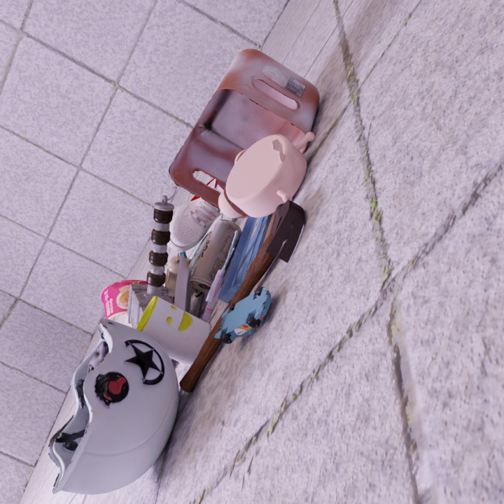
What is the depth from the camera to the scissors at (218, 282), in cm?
107.0
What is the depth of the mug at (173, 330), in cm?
107.7
